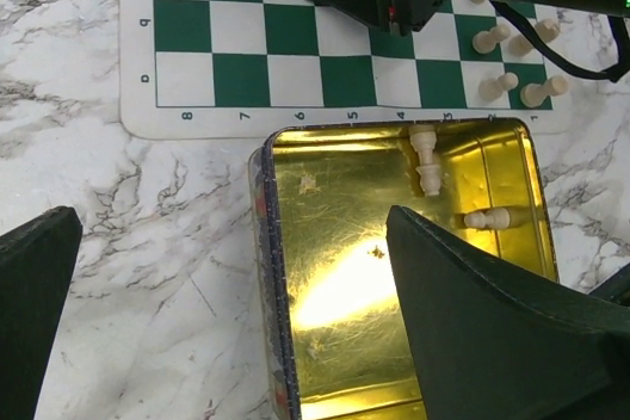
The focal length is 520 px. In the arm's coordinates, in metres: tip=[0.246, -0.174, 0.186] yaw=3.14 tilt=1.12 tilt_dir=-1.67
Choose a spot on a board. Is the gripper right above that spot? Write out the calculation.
Board: at (249, 62)
Where the gripper would land: (183, 251)
Gap right in the image ≈ 0.040 m
Gap up in the image ≈ 0.123 m
Image right, in the arm's axes = (cos(yaw), sin(yaw)) = (cos(3.14), sin(3.14)) = (-1.000, 0.002)
Image up, in the arm's axes = (-sin(yaw), cos(yaw)) = (-0.002, -1.000)
Move = gap right × image right + gap up × image up = 0.040 × (-1.000, 0.002) + 0.123 × (-0.002, -1.000) = (-0.040, -0.123) m
Goal = tip + move = (0.246, -0.174) + (-0.040, -0.123) = (0.206, -0.297) m
Distance to move = √((-0.040)² + (-0.123)²) = 0.129 m
Lined up (within 0.02 m)? 0.129 ≥ 0.02, so no
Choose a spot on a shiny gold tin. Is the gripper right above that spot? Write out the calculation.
Shiny gold tin: at (334, 173)
Where the gripper would land: (183, 251)
Gap right in the image ≈ 0.096 m
Gap up in the image ≈ 0.050 m
Image right, in the arm's axes = (cos(yaw), sin(yaw)) = (cos(3.14), sin(3.14)) = (-1.000, 0.002)
Image up, in the arm's axes = (-sin(yaw), cos(yaw)) = (-0.002, -1.000)
Move = gap right × image right + gap up × image up = 0.096 × (-1.000, 0.002) + 0.050 × (-0.002, -1.000) = (-0.096, -0.050) m
Goal = tip + move = (0.246, -0.174) + (-0.096, -0.050) = (0.150, -0.224) m
Distance to move = √((-0.096)² + (-0.050)²) = 0.108 m
Lined up (within 0.02 m)? 0.108 ≥ 0.02, so no
